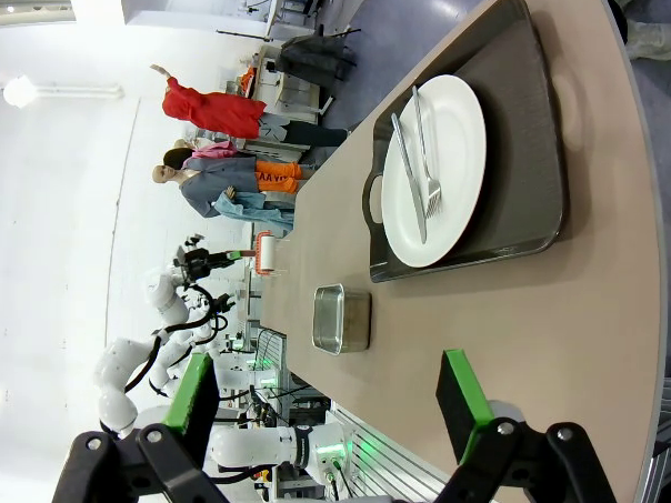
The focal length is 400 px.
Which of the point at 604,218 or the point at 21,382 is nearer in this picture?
the point at 604,218

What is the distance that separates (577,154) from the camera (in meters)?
0.307

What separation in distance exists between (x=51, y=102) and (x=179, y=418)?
5.598 metres

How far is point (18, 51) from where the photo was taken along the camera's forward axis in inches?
130.08

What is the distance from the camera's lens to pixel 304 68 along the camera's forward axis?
12.654ft

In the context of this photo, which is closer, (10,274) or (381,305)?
(381,305)

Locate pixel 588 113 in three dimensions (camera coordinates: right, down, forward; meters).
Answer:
(0.223, -0.122, 0.293)

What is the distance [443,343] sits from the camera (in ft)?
1.580

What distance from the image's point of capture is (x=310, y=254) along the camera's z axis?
111.9 centimetres

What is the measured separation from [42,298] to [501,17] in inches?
202.38

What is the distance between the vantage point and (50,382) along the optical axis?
384.3 cm

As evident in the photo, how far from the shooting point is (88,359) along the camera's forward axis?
4.041 m

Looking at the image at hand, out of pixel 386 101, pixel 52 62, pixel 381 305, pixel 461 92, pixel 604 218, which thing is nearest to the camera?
pixel 604 218

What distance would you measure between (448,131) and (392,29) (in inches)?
115.43

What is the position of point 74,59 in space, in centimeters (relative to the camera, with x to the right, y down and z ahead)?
(-314.8, -233.2, 375.9)

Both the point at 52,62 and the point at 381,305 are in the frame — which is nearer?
the point at 381,305

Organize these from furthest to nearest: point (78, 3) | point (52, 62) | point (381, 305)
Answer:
1. point (52, 62)
2. point (78, 3)
3. point (381, 305)

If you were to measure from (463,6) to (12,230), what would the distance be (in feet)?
16.802

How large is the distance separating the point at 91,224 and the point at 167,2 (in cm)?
276.3

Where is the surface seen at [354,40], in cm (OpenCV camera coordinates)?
(20.2, -219.2, 379.6)

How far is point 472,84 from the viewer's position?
0.455 meters

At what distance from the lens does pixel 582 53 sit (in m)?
0.294

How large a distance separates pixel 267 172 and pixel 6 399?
14.192 feet
